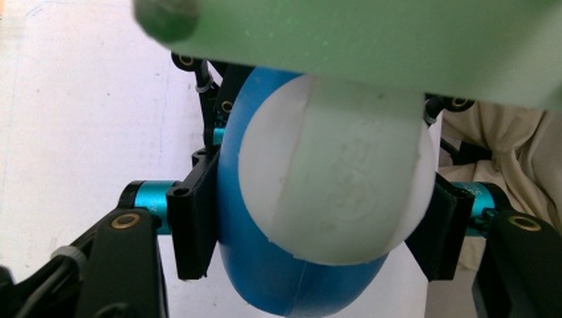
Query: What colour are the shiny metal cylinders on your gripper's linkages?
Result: Teal blue
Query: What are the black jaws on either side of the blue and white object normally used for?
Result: They are used for gripping and holding objects.
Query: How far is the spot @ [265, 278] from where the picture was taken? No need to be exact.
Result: 9 centimetres
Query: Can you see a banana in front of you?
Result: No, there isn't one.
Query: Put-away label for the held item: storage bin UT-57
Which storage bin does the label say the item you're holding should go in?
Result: It should go in storage bin UT-57.
